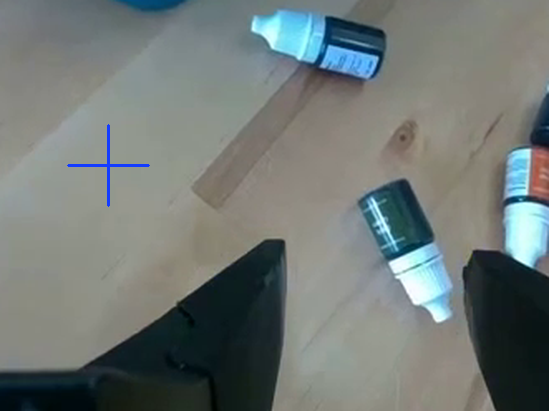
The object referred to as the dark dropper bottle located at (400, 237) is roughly 5.0 cm long.
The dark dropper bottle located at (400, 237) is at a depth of 17.7 cm.
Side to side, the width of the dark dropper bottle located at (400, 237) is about 1.7 cm.
